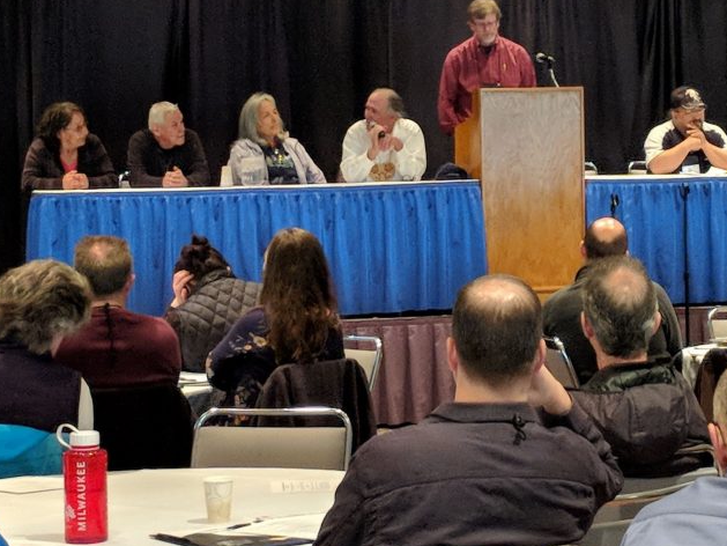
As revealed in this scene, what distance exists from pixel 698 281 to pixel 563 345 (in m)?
2.95

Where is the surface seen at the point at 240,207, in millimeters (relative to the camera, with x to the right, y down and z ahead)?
(-640, -342, 7741)

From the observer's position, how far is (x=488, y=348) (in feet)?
9.15

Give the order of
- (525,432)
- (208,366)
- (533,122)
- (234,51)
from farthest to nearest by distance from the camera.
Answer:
(234,51), (533,122), (208,366), (525,432)

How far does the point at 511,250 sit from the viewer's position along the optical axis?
7.88 m

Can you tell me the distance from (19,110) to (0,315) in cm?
748

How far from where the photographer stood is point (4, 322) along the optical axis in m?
3.69

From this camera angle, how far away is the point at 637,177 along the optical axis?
8.04 metres

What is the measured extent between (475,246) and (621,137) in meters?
3.99

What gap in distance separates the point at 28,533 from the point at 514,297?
1.12 metres

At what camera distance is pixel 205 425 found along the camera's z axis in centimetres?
462

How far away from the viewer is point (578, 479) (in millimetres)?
2712

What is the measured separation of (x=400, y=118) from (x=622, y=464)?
202 inches

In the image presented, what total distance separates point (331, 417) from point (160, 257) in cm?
319

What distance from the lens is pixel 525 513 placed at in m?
2.62

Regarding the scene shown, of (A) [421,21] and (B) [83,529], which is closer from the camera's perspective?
(B) [83,529]

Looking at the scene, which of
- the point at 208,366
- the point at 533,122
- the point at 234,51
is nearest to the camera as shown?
the point at 208,366

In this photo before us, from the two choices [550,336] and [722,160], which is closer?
[550,336]

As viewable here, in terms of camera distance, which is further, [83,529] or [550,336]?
[550,336]

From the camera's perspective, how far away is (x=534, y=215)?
7.87 meters

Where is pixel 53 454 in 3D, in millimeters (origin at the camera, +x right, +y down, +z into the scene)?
(-775, 453, 3749)

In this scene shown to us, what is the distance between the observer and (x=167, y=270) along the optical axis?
7.66 m

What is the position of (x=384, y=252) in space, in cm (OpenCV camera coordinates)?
(11, -11, 790)
